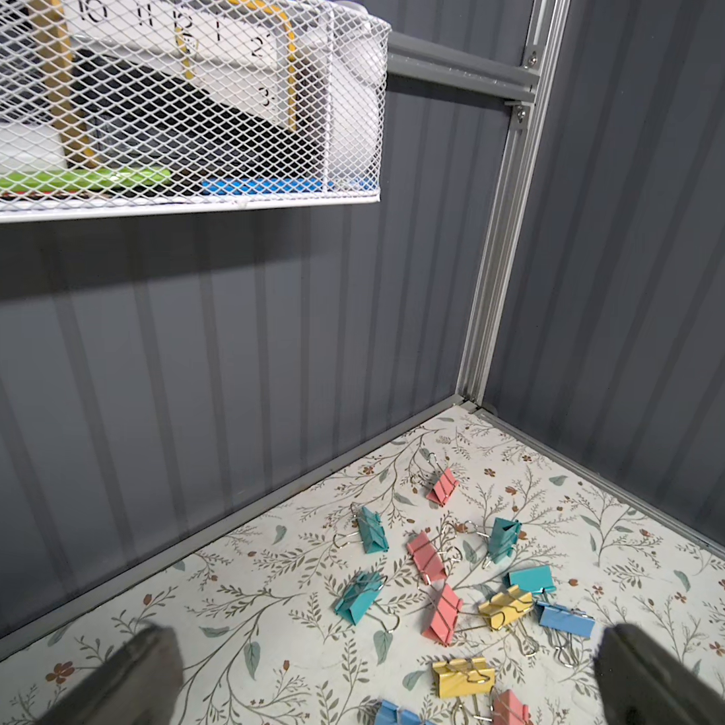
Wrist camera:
gripper move toward the pale yellow clip at <464, 678>: Right: 71 millimetres, down: 289 millimetres, forward: 177 millimetres.
